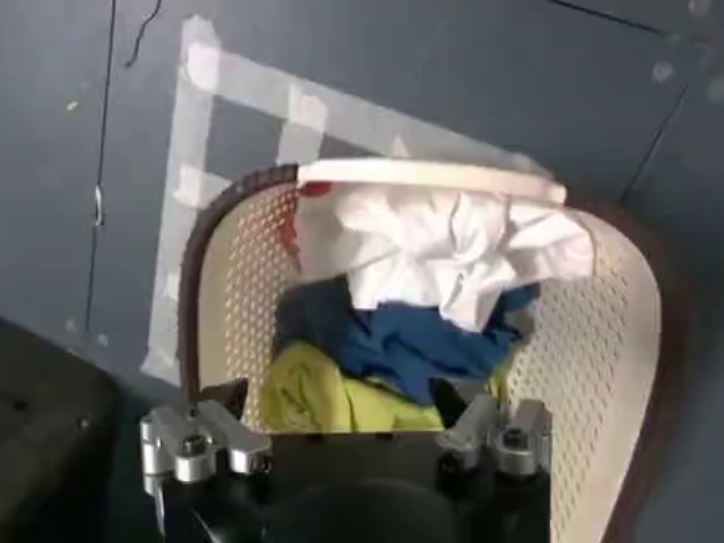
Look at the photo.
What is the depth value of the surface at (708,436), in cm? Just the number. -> 50.3
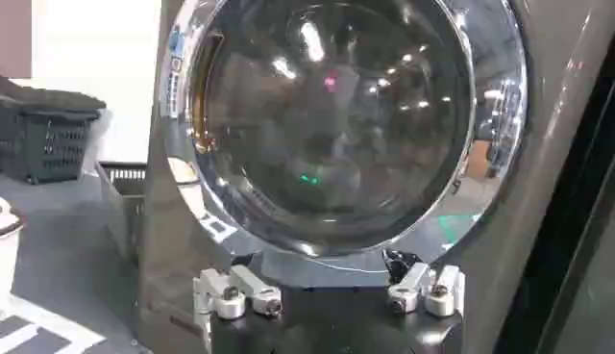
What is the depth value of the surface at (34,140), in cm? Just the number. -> 129.4
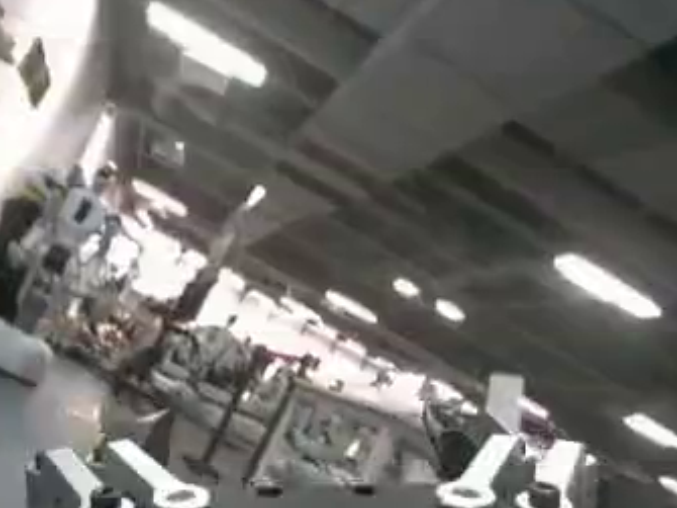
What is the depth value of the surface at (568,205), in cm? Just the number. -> 569.3
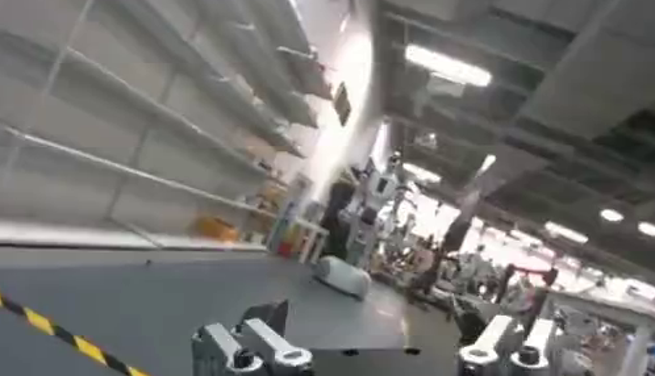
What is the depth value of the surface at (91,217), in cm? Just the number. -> 222.8
